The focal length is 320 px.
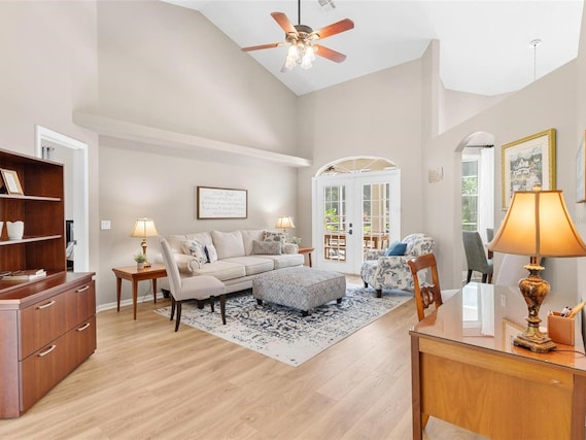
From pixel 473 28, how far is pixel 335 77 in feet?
8.85

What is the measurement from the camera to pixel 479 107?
6.04m

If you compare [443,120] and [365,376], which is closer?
[365,376]

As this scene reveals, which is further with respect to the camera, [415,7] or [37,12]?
[415,7]

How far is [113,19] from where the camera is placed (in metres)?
4.24

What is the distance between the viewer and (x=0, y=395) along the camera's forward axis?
193 centimetres

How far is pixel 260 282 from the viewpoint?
4247 mm

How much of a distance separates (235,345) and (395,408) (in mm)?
1543

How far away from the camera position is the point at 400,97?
231 inches

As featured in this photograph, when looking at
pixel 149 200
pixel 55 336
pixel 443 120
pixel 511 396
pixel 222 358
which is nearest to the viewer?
pixel 511 396

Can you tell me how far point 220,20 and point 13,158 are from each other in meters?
4.30

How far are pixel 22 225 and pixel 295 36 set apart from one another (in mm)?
2878

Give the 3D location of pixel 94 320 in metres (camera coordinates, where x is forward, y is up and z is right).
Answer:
(2.82, -0.90, -1.78)

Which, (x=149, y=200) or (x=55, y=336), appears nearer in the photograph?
(x=55, y=336)

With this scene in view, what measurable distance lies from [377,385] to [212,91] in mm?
5105

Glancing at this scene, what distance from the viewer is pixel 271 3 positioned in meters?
4.83

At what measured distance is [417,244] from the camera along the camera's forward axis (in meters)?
4.82

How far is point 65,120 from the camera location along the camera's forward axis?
3.51 m

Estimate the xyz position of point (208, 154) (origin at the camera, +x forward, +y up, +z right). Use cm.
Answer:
(554, 114, -147)

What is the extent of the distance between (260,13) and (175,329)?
15.7 ft

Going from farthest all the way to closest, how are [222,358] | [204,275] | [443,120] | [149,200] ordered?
[443,120] > [149,200] > [204,275] > [222,358]

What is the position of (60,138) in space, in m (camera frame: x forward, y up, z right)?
(3.41, 0.88, -2.53)

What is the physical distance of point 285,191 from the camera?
23.5 ft
